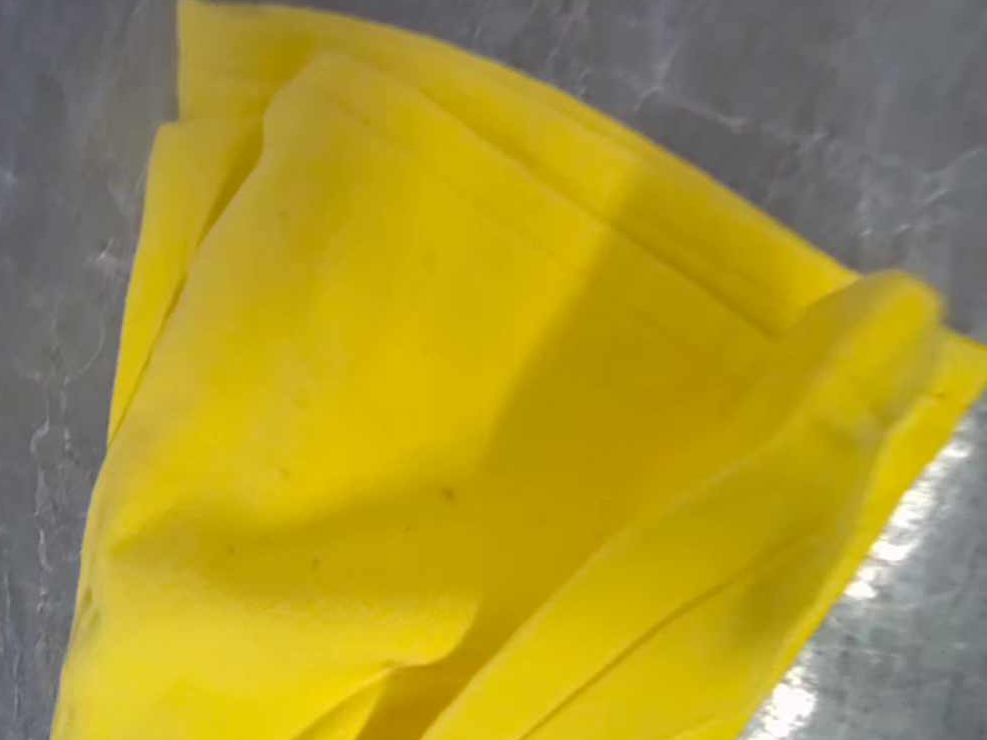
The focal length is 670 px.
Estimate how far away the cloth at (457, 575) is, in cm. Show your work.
Physical span ≈ 19.0 cm
Endpoints: (92, 505), (800, 642)
Span in pixels = √((800 − 92)² + (642 − 505)²) = 721 px
Distance = focal length × physical span / span in pixels = 670 × 19.0 / 721 = 17.7 cm
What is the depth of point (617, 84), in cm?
15.6
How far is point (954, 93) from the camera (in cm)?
14.1
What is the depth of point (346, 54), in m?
0.165
